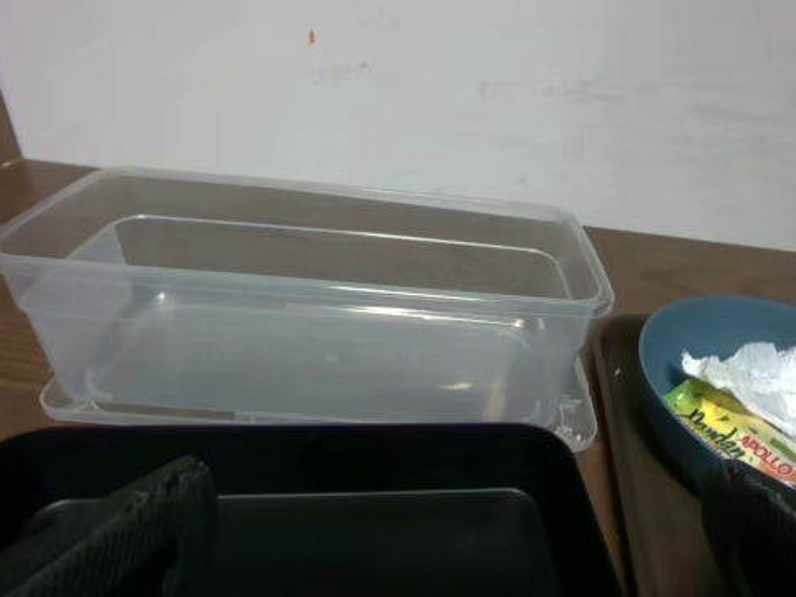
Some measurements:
Is the claim 'the brown tray at (665, 554) is not on the right side of the photo' correct?
A) yes B) no
Answer: B)
Suppose the picture is rotated 270 degrees counterclockwise. Is the tissue at (783, 383) then in the top or bottom half?
A) top B) bottom
Answer: B)
